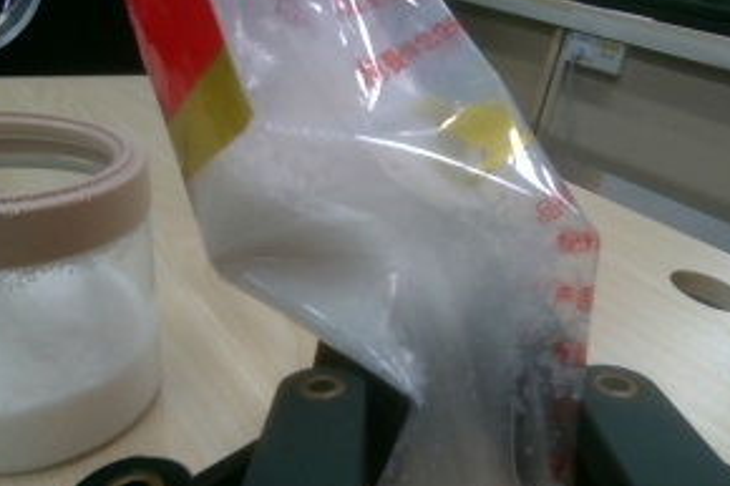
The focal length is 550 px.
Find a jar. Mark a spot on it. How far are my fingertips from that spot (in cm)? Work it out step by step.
Where the fingertips would meet: at (427, 293), depth ≈ 11.2 cm
Jar: at (13, 288), depth ≈ 14.3 cm
Ahead = object depth − fingertip depth = 14.3 − 11.2 = 3.1 cm
Right of the fingertips ≈ -10.6 cm
Down from the fingertips ≈ 0.0 cm
Total distance = √(ahead² + right² + down²) = √(3.1² + (-10.6)² + 0.0²) = 11.0 cm
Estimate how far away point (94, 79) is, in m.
0.546
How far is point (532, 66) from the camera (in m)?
1.643
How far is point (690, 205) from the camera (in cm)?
145.3
